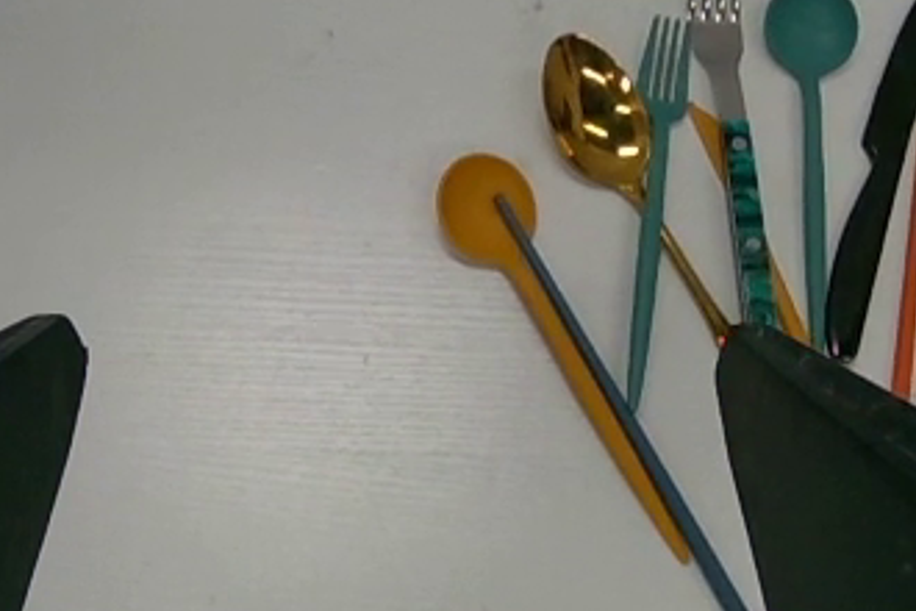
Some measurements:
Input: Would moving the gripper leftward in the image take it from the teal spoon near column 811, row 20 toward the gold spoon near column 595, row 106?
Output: Yes
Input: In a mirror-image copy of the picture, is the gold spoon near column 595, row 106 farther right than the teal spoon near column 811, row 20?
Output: Yes
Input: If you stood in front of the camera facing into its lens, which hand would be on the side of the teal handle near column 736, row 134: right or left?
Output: Left
